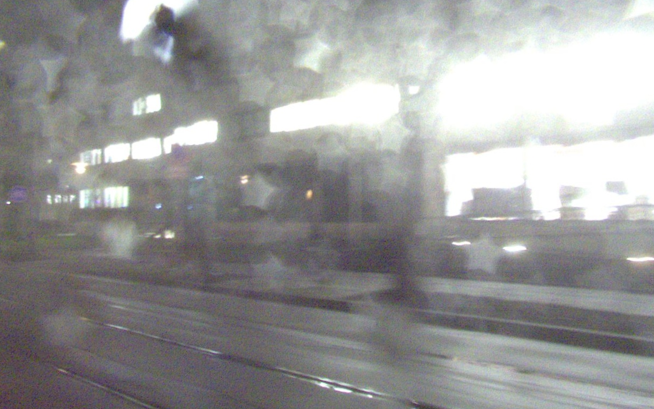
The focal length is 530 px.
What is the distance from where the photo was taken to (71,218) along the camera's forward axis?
48.8m

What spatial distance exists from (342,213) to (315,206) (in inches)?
67.2

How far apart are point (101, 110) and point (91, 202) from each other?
7.27m

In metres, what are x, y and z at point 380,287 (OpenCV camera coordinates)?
(1.12, 1.72, 11.48)

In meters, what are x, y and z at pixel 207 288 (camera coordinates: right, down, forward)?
(-2.80, 1.90, 12.29)

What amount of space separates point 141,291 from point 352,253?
7.03m

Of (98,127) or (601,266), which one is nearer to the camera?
(601,266)

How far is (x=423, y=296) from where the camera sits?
9.47 m

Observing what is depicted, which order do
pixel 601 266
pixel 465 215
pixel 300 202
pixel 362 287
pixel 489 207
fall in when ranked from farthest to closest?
1. pixel 300 202
2. pixel 489 207
3. pixel 465 215
4. pixel 601 266
5. pixel 362 287

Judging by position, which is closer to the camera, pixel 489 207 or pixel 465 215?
pixel 465 215

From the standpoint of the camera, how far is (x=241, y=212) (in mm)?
28440

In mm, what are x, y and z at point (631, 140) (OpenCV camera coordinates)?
(10230, -2105, 18505)

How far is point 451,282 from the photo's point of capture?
12.7m

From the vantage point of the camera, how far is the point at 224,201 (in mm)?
29839

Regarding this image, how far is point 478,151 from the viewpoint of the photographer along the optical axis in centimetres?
2190

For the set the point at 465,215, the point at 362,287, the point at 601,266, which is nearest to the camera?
the point at 362,287

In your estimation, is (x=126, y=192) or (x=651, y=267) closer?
(x=651, y=267)

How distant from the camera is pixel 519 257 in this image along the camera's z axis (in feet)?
46.2

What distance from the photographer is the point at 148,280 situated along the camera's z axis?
13.9 m

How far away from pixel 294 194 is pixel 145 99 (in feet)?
56.3

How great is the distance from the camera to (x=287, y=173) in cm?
2654

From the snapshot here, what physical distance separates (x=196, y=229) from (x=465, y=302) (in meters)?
23.6

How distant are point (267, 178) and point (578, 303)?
20.0m
